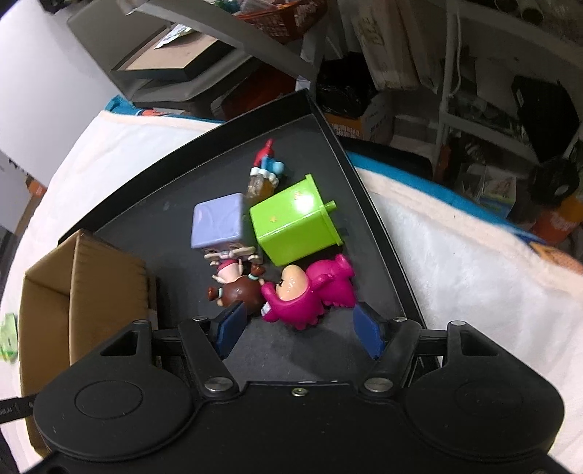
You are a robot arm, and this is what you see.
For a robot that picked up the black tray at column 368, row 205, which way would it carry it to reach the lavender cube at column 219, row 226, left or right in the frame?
left
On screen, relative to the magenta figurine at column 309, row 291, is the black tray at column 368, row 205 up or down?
up
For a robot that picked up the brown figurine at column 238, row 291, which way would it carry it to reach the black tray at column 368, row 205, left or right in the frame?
right
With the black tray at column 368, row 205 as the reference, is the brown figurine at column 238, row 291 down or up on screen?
down
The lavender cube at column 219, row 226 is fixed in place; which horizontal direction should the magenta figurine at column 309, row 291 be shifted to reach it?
left
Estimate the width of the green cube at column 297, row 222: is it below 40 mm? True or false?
false
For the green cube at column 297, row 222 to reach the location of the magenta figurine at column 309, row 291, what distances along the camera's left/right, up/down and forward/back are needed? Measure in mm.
right 7 mm, then down 41 mm, then back 1 mm
